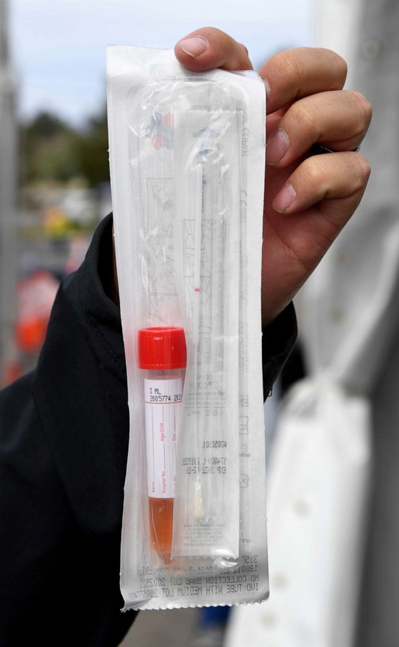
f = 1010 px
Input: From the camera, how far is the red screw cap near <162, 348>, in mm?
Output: approx. 418 mm
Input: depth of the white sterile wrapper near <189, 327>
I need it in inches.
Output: approx. 16.9 in
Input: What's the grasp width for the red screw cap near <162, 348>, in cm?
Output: approx. 2.0 cm
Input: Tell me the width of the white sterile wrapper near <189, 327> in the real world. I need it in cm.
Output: approx. 5.8 cm
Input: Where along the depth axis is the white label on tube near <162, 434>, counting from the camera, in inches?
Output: approx. 16.6 in
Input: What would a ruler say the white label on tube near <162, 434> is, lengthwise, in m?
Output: approx. 0.049 m
